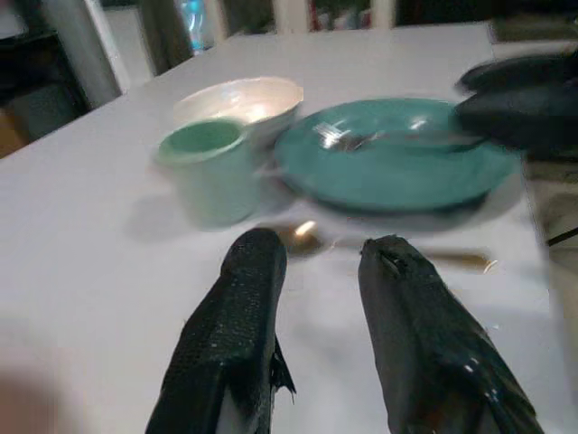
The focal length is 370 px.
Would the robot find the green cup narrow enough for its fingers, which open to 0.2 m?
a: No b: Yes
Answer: b
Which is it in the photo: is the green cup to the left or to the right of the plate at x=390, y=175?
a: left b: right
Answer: a
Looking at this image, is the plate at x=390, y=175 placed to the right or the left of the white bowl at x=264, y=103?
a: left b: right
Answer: b
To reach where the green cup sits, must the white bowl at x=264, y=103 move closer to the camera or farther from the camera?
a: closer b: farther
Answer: a
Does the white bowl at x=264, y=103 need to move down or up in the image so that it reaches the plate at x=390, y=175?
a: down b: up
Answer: a
